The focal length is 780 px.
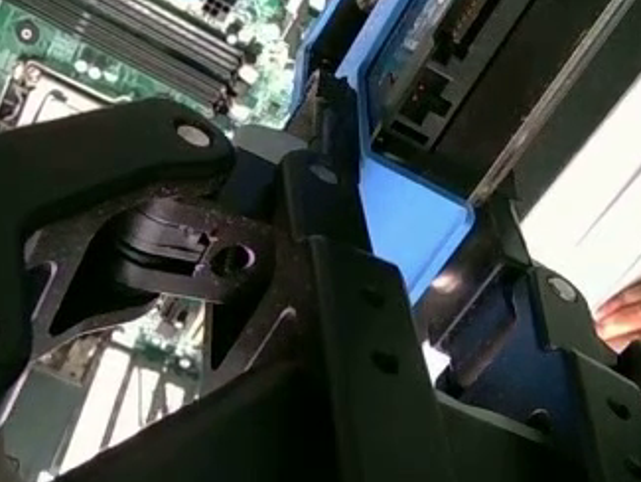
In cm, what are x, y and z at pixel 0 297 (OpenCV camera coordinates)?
(-2.9, 0.5, 7.2)

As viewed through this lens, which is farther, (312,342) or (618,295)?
(618,295)

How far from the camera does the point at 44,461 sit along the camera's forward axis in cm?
40.6

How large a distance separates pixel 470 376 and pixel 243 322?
3.8 cm

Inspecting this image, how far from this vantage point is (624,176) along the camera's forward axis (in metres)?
0.45

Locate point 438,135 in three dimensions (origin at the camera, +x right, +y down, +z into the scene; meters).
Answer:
(0.021, -0.018, 0.134)

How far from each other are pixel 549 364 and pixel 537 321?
1.2cm

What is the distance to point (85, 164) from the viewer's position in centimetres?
9.3

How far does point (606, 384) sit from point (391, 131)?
0.192ft

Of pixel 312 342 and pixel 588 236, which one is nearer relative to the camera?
pixel 312 342

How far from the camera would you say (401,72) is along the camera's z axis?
136 mm

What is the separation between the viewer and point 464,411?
9.2 cm

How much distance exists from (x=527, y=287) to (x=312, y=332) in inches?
1.93

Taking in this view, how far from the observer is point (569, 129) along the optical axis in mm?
247

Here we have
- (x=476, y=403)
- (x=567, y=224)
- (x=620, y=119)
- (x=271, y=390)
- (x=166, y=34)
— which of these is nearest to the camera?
(x=271, y=390)

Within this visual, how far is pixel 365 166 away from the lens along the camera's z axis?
12.7 centimetres

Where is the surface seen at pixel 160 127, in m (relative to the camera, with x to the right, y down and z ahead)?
(-0.021, -0.015, 0.105)

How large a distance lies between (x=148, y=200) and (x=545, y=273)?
64mm

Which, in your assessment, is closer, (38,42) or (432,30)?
(432,30)

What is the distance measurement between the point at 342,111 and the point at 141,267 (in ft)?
0.17

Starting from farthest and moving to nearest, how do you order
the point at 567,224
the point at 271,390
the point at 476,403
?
the point at 567,224 → the point at 476,403 → the point at 271,390

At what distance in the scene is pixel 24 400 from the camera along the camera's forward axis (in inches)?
16.86

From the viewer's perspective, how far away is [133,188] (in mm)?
95
